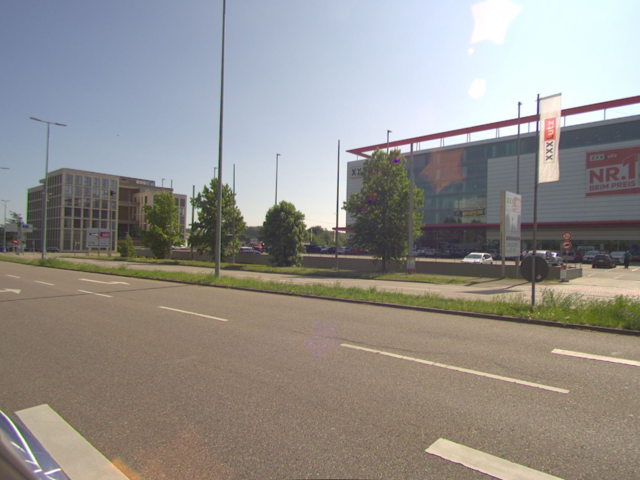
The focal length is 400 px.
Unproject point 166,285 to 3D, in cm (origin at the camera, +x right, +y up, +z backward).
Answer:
(-612, -177, -1618)

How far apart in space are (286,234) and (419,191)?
14.7 m

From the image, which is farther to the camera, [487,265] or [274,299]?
[487,265]

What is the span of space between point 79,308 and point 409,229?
23343 millimetres

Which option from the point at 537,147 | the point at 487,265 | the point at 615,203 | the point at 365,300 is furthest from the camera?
the point at 615,203

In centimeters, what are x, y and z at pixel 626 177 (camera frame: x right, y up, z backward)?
(5372, 1073, -6769)

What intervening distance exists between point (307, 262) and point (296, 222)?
7.13m

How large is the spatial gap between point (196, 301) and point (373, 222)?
21487mm

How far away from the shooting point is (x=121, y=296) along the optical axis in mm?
12666

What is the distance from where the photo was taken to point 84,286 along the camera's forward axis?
16307 mm

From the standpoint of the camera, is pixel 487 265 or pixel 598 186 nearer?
pixel 487 265

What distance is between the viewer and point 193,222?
2085 inches

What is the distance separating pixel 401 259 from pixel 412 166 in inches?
310

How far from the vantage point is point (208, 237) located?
4996 centimetres

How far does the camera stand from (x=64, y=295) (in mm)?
13234

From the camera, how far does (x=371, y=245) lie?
3195 cm

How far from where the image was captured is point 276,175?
52.4 metres

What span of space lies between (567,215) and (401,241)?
58020 mm

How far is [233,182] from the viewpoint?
1847 inches

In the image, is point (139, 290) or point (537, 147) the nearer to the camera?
point (139, 290)

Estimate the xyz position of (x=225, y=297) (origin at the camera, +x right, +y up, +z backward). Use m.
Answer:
(-2.81, -1.66, -12.02)

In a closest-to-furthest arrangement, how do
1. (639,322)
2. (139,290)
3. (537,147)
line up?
(639,322) < (139,290) < (537,147)

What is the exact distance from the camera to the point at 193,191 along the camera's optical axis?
53.0 meters
